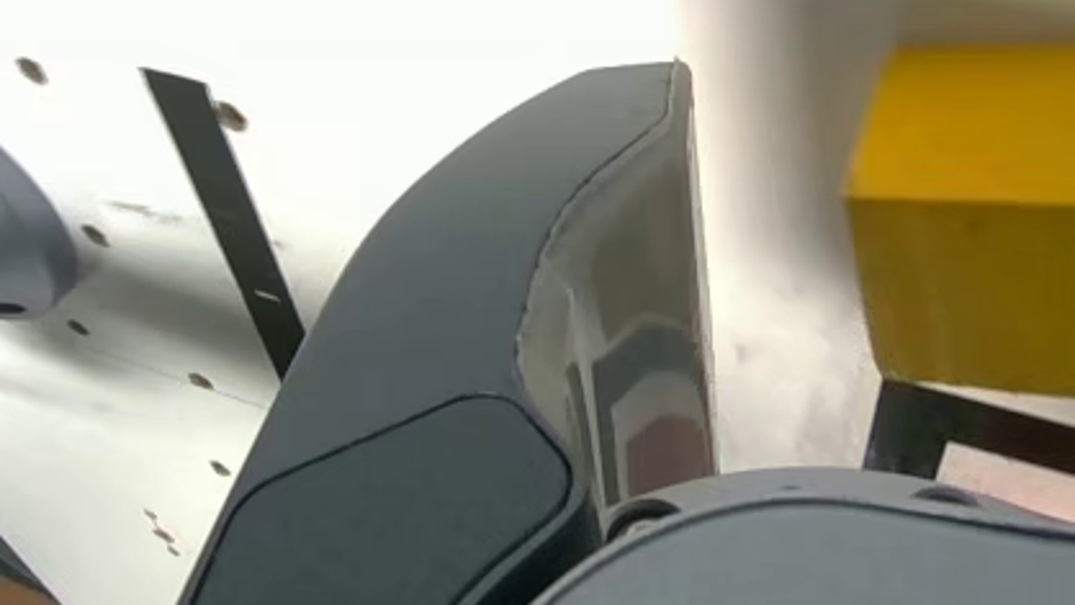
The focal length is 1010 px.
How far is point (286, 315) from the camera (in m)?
0.304
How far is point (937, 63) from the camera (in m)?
0.167
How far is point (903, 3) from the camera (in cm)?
16.8
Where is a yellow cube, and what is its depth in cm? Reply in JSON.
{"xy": [993, 176], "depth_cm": 14.2}
